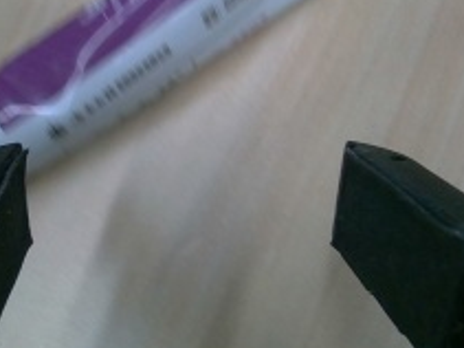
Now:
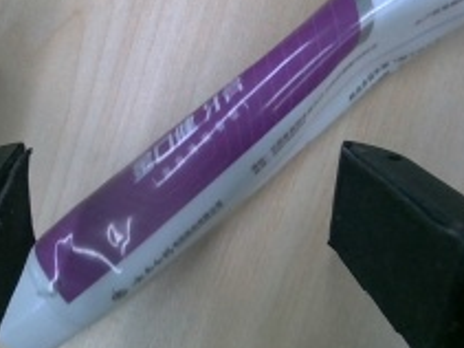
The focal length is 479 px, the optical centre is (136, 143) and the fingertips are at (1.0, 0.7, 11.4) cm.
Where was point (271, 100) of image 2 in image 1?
out of view
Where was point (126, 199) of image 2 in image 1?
[74, 33]
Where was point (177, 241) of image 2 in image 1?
[120, 81]
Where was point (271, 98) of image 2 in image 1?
out of view
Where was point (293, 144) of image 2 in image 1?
[250, 8]
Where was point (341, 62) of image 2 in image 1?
out of view
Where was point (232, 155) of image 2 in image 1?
out of view
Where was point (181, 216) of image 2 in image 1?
[127, 57]
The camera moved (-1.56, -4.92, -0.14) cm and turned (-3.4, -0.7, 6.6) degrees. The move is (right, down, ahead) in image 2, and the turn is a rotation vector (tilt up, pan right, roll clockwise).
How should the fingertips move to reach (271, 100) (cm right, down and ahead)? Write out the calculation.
Same point in image 1: out of view, so can't triangulate
Depth by eye ≈ 12.0 cm
Right of the camera = (x − centre x) × depth ÷ focal length = (271 − 136) × 12.0 ÷ 479 = 3.4 cm
Down from the camera = (y − centre y) × depth ÷ focal length = (100 − 143) × 12.0 ÷ 479 = -1.1 cm
Offset = (right, down, depth) − fingertips = (3.4, -1.1, 12.0) − (1.0, 0.7, 11.4) = (2.4, -1.8, 0.6) cm
Is that point where the fingertips would close? maybe
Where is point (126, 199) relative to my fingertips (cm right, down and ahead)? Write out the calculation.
Same point in image 1: (74, 33)
Lens distortion: small
With the camera's turn undone = (74, 33) rotated by (3.4, 0.7, -6.6) degrees = (65, 11)
Disparity in y = 11 − 199 = -188 px
Pixels from centre = 11 − 143 = -132 px
Depth = (focal length × move down − pixels from centre × move ahead) ÷ disparity = (479 × (-4.92) − (-132) × (-0.14)) ÷ (-188) = (-2356.68 − 18.48) ÷ (-188) = -2375.16 ÷ (-188) = 12.6 cm
Right of the camera = (x − centre x) × depth ÷ focal length = (126 − 136) × 12.6 ÷ 479 = -0.3 cm
Down from the camera = (y − centre y) × depth ÷ focal length = (199 − 143) × 12.6 ÷ 479 = 1.5 cm
Offset = (right, down, depth) − fingertips = (-0.3, 1.5, 12.6) − (1.0, 0.7, 11.4) = (-1.3, 0.8, 1.2) cm
Is that point where the fingertips would close? maybe
